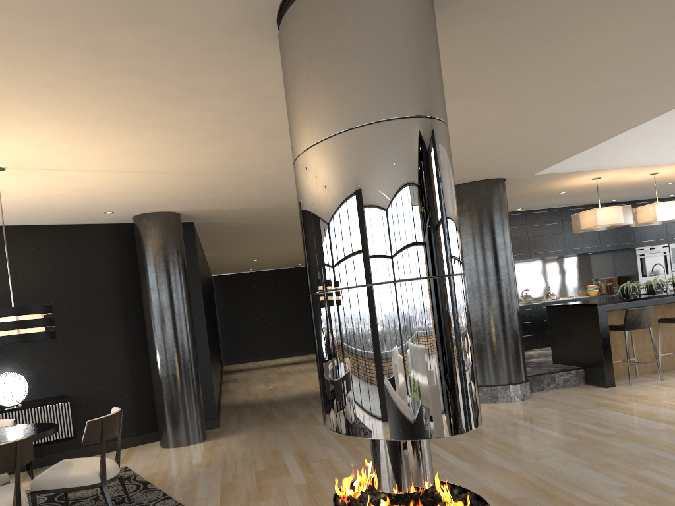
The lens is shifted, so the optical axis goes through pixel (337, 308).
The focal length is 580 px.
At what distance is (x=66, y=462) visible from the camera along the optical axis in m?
4.54

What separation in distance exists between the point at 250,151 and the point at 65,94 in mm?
1701

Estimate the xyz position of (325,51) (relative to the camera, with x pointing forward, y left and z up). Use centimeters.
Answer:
(224, 5, 99)

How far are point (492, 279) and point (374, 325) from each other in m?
5.23

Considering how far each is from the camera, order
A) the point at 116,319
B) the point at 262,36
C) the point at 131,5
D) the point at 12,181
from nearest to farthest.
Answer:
the point at 131,5 → the point at 262,36 → the point at 12,181 → the point at 116,319

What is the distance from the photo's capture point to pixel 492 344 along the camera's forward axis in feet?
23.4

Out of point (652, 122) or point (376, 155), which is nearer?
point (376, 155)

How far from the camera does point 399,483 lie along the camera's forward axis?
7.98 ft

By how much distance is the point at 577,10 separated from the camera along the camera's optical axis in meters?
2.88

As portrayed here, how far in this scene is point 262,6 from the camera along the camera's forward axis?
2498 mm

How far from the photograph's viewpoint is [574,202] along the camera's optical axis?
404 inches

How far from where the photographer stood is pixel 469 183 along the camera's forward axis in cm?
714

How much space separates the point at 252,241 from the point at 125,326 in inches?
148

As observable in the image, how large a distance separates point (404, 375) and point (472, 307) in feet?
17.3

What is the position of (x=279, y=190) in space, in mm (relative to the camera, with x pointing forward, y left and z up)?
(6309, 625, 1287)

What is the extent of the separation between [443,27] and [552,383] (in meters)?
5.76

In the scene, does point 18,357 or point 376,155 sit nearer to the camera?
point 376,155

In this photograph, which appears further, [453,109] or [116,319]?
[116,319]

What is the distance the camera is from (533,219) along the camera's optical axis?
10512 millimetres

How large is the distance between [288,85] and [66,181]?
10.5 ft

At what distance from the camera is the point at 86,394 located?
269 inches

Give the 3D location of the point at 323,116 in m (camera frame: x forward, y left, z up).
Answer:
(2.28, 0.06, 0.75)

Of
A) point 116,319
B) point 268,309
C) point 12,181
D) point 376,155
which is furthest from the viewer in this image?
point 268,309
